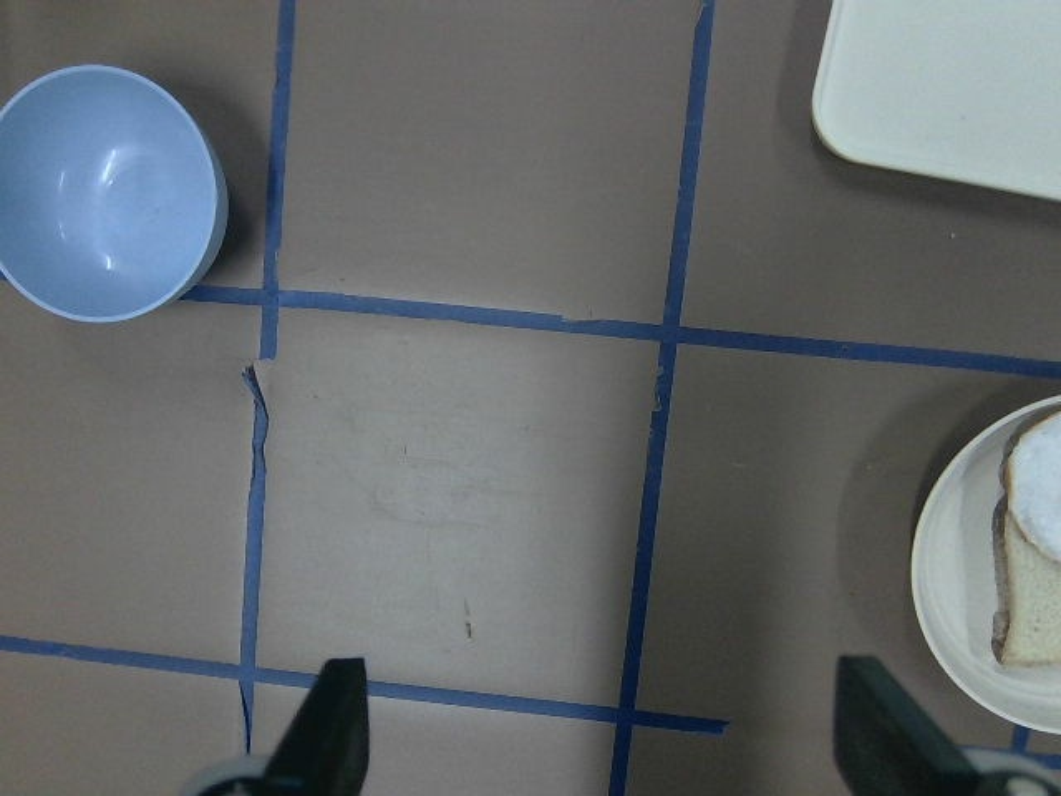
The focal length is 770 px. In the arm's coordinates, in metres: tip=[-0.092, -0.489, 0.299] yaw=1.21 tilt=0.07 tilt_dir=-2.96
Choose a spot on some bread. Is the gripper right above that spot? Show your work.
Bread: pixel (1025, 639)
Spot straight below the gripper: (579, 469)
Gap right in the picture ≈ 0.255 m
Gap up in the picture ≈ -0.100 m
Picture right, in the arm's axes = (cos(yaw), sin(yaw)) = (cos(1.21), sin(1.21)) = (0.353, 0.936)
Picture up, in the arm's axes = (-sin(yaw), cos(yaw)) = (-0.936, 0.353)
Move = gap right · picture right + gap up · picture up = 0.255 · (0.353, 0.936) + (-0.100) · (-0.936, 0.353) = (0.184, 0.203) m
New position = tip + move = (-0.092, -0.489) + (0.184, 0.203) = (0.092, -0.286) m
Length of the move = √(0.184² + 0.203²) = 0.274 m
Lined up (within 0.02 m)? 0.274 ≥ 0.02, so no
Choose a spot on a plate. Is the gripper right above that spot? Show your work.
Plate: pixel (952, 563)
Spot straight below the gripper: (579, 469)
Gap right in the picture ≈ 0.218 m
Gap up in the picture ≈ -0.058 m
Picture right, in the arm's axes = (cos(yaw), sin(yaw)) = (cos(1.21), sin(1.21)) = (0.353, 0.936)
Picture up, in the arm's axes = (-sin(yaw), cos(yaw)) = (-0.936, 0.353)
Move = gap right · picture right + gap up · picture up = 0.218 · (0.353, 0.936) + (-0.058) · (-0.936, 0.353) = (0.131, 0.184) m
New position = tip + move = (-0.092, -0.489) + (0.131, 0.184) = (0.039, -0.305) m
Length of the move = √(0.131² + 0.184²) = 0.226 m
Lined up (within 0.02 m)? 0.226 ≥ 0.02, so no
